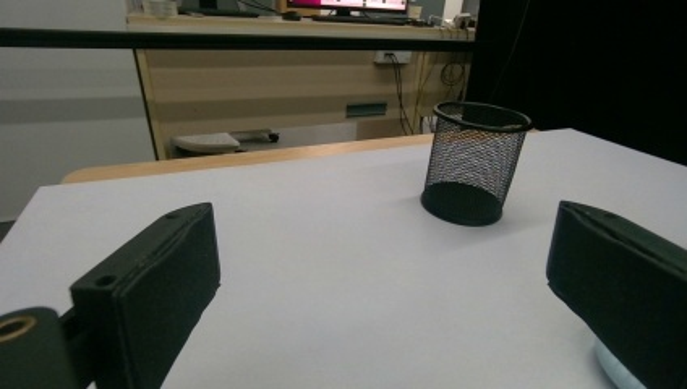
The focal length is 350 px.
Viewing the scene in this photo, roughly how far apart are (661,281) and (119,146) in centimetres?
150.4

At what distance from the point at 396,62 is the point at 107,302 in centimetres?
166.6

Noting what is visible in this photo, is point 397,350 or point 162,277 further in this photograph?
point 397,350

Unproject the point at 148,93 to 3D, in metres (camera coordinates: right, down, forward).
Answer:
(-0.705, -0.365, 1.257)

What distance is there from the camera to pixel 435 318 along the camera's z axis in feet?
0.757

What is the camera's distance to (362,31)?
4.667 ft

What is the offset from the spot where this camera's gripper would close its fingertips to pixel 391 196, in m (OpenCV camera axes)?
(0.041, -0.005, 0.267)

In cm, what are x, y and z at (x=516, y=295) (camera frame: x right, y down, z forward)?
(12.5, 7.3, 25.3)

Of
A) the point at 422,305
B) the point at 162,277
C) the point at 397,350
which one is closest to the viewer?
the point at 162,277

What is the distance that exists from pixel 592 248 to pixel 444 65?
1802 millimetres

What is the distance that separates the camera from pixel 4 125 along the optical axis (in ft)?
3.637

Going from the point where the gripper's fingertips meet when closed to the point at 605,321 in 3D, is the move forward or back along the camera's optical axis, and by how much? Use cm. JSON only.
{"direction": "back", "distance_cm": 3.9}

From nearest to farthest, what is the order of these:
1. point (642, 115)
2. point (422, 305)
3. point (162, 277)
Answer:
1. point (162, 277)
2. point (422, 305)
3. point (642, 115)

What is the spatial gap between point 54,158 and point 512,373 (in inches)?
59.21

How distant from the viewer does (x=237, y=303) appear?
233 mm

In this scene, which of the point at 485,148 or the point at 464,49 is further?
the point at 464,49

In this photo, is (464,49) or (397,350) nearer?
(397,350)

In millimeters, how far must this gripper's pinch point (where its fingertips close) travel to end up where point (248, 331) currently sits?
142

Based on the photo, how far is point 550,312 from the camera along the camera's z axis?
0.241 meters

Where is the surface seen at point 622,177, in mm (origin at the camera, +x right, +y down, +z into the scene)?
(371, -23, 464)

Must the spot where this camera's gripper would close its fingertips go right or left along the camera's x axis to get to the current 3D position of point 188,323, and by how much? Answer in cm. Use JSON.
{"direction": "left", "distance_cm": 4.4}

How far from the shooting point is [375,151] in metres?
0.497

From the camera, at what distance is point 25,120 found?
1.125 meters

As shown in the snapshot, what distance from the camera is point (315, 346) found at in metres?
0.207

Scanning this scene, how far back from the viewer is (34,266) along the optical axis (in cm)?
25.3

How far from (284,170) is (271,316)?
9.02 inches

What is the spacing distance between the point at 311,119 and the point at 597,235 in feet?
5.095
